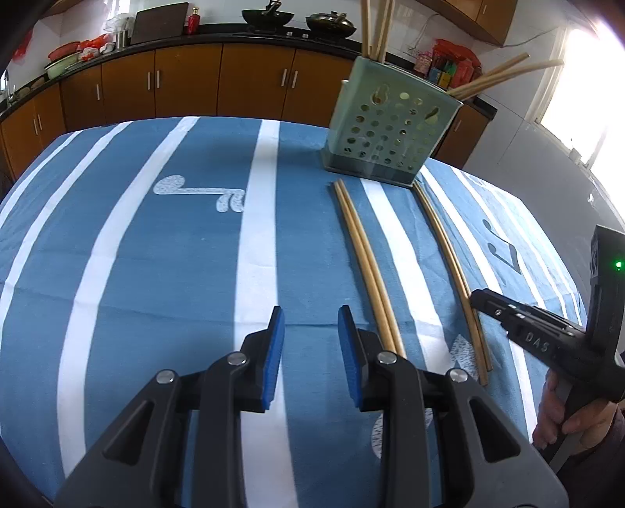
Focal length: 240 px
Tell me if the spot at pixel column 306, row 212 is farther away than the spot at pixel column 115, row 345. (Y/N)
Y.
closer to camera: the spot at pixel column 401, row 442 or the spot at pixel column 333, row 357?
The spot at pixel column 401, row 442.
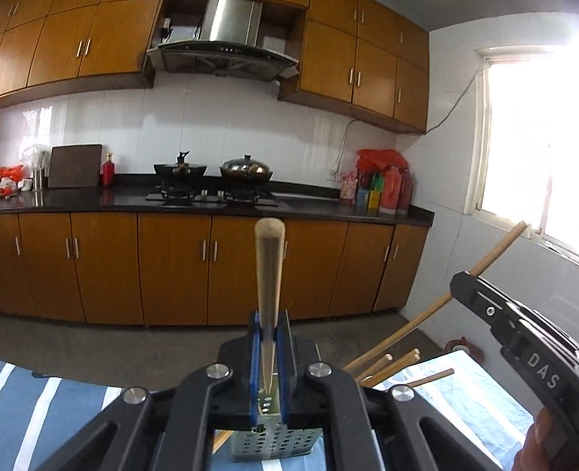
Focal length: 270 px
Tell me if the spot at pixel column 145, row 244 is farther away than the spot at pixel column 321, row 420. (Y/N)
Y.
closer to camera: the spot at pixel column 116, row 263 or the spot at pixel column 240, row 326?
The spot at pixel column 116, row 263.
